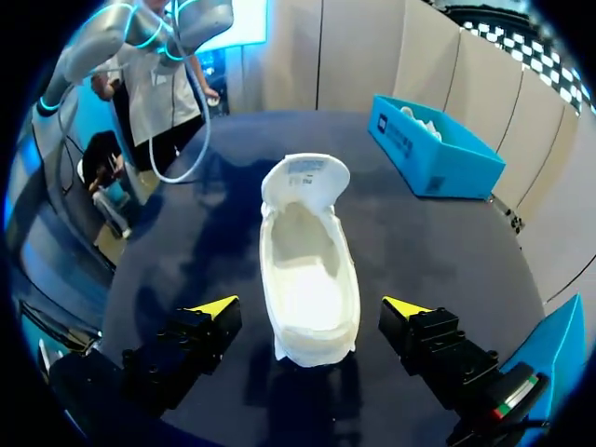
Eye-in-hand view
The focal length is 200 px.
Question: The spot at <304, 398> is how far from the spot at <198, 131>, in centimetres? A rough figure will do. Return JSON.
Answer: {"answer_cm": 86}

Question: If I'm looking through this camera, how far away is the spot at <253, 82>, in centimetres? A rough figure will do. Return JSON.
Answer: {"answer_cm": 143}

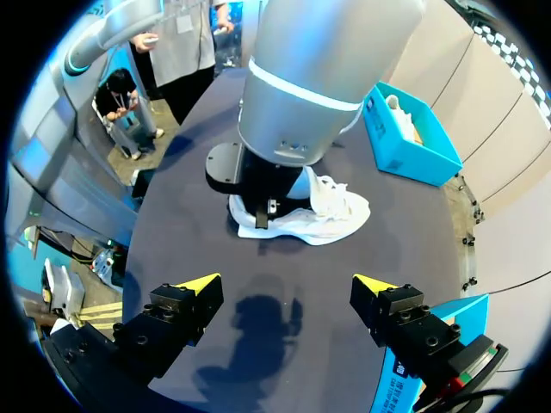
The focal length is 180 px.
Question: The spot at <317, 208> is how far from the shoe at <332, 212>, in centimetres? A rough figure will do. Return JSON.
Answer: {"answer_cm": 4}

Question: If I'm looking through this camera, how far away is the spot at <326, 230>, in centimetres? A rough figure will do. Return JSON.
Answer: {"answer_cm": 34}

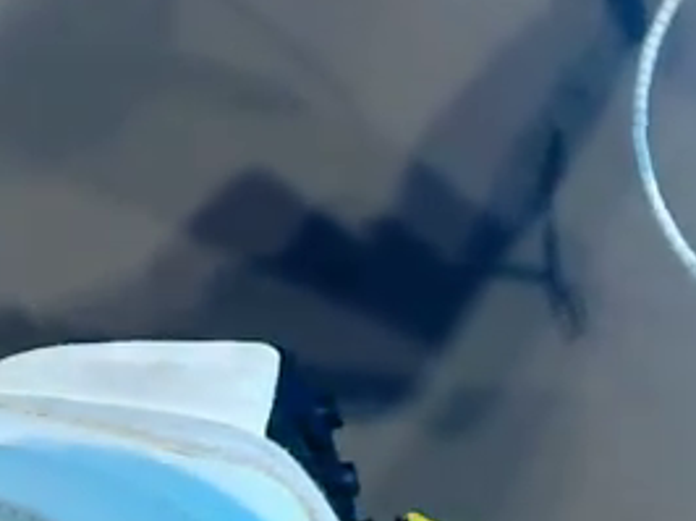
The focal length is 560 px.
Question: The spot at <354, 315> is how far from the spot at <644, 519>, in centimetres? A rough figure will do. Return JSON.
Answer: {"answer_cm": 33}

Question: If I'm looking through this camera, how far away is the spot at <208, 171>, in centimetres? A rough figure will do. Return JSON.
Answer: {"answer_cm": 37}

